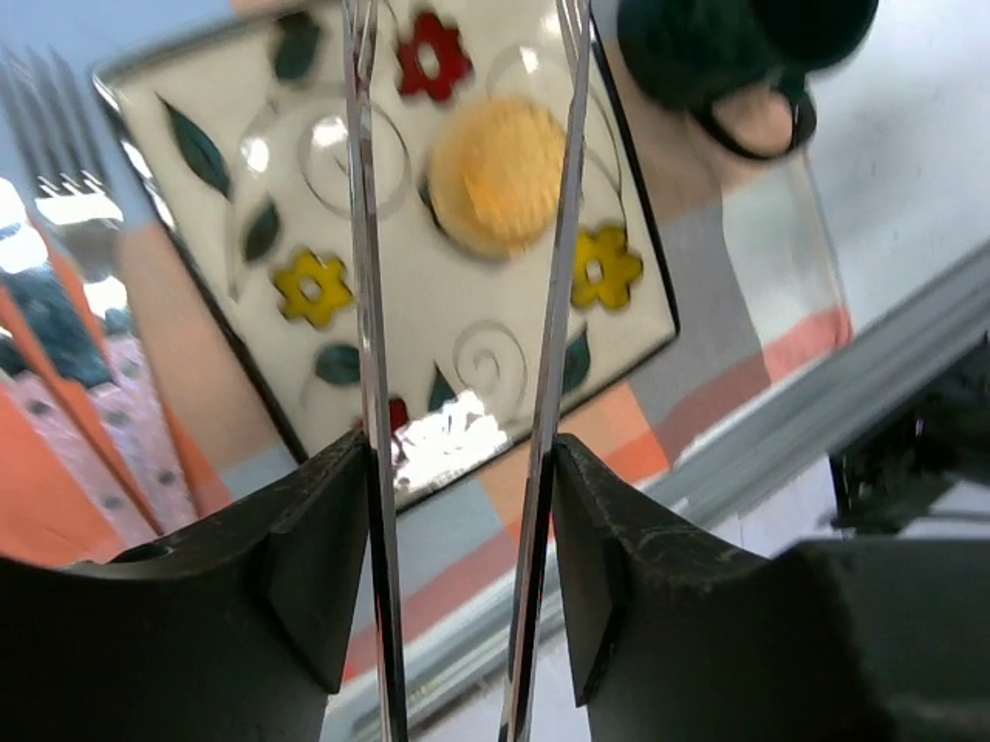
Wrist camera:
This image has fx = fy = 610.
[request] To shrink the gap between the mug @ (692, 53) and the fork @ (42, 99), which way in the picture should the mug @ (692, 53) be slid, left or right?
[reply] Left.
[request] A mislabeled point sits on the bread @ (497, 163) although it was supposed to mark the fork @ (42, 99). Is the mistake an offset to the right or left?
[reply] Right.
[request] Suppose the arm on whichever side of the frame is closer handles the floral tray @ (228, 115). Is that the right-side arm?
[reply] No.
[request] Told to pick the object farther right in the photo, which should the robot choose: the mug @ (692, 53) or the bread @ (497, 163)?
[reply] The mug.
